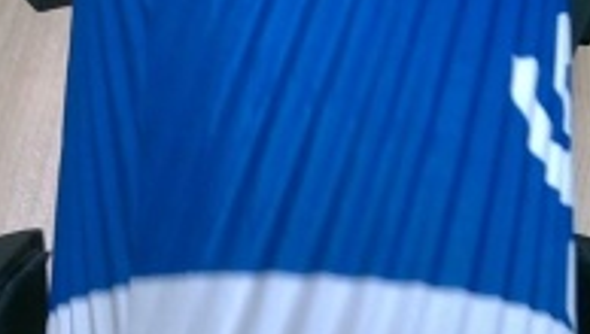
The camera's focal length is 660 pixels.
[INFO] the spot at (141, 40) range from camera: 2.6 in
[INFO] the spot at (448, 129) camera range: 2.5 in
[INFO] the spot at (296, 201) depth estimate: 2.4 in
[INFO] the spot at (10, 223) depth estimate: 5.9 in
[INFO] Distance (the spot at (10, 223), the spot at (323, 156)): 4.5 in
